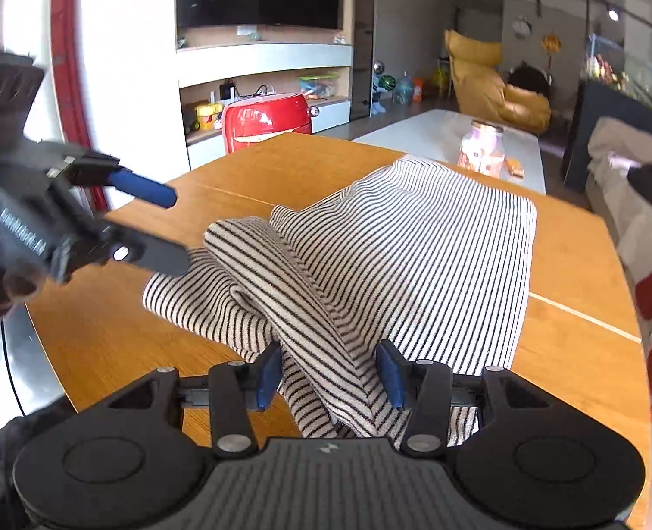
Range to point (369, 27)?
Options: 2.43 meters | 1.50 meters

2.43 meters

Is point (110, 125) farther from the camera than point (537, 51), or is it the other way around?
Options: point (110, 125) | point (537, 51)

point (537, 51)

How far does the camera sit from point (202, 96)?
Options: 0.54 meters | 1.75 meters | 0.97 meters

1.75 meters

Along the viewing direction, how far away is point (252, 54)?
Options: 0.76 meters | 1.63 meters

1.63 meters

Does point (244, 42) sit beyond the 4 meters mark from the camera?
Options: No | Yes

No

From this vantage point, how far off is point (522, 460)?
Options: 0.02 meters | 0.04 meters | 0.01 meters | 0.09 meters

0.04 meters

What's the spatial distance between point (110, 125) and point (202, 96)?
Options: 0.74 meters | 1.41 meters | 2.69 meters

0.74 meters

